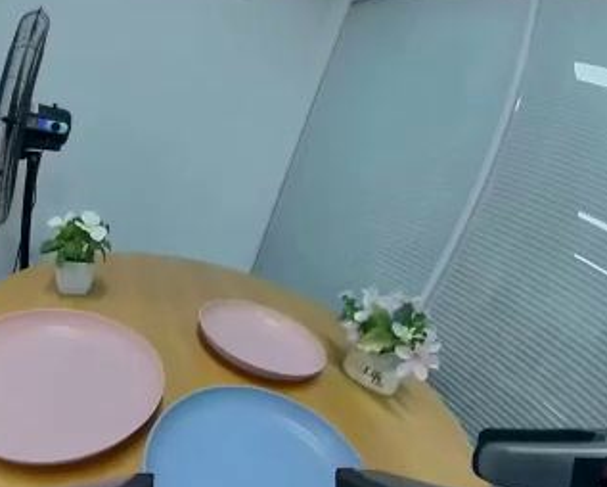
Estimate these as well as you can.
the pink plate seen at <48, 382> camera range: 21 cm
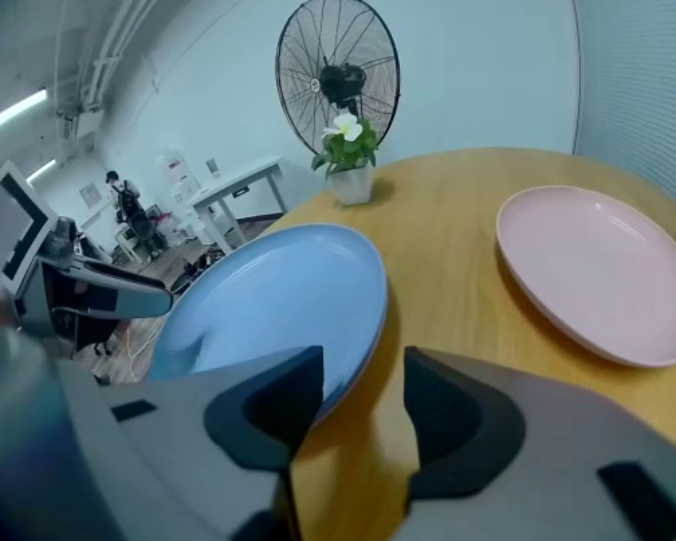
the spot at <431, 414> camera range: 7 cm
